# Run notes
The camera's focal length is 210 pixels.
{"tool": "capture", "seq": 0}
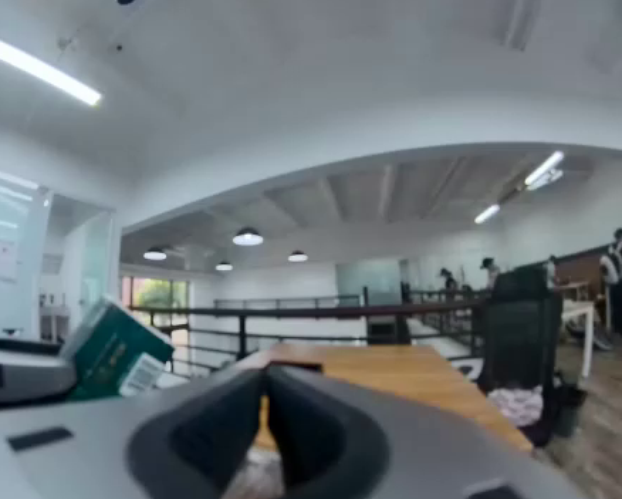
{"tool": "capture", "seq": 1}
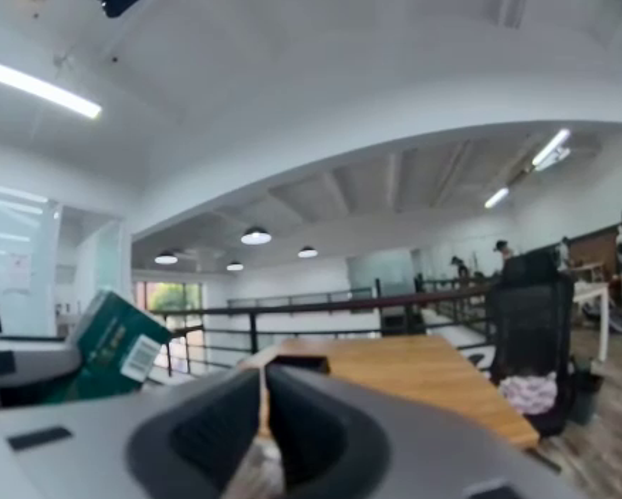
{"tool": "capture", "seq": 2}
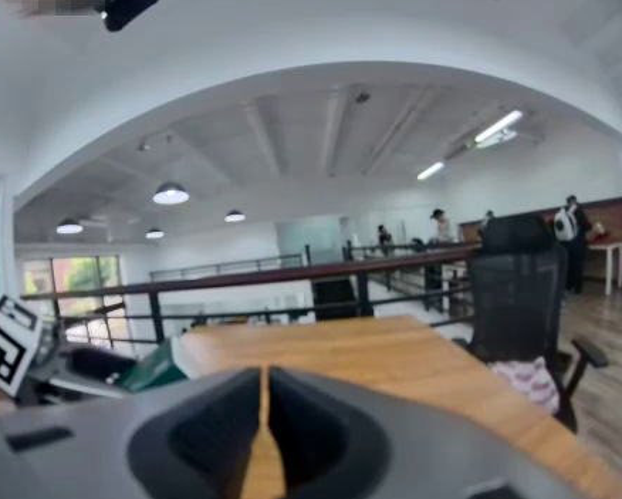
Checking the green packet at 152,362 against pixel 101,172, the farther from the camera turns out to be pixel 101,172.
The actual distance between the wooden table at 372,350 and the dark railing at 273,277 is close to 0.65 metres.
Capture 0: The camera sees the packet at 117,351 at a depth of 0.13 metres.
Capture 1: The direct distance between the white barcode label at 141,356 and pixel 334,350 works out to 1.08 metres.
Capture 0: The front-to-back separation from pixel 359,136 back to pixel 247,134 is 0.33 metres.
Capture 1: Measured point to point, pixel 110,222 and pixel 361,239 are 6.53 metres apart.
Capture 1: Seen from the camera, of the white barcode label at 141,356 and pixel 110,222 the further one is pixel 110,222.
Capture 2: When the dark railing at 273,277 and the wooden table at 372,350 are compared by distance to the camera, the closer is the wooden table.
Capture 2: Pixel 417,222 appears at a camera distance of 6.16 metres.
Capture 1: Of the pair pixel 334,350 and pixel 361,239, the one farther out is pixel 361,239.
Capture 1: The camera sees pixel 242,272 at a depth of 7.88 metres.
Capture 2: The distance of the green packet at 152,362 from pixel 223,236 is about 6.57 metres.
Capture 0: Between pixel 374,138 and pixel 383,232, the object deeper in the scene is pixel 383,232.
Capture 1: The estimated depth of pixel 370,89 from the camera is 1.71 metres.
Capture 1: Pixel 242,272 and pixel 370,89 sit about 7.31 metres from each other.
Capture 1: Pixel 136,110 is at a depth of 2.04 metres.
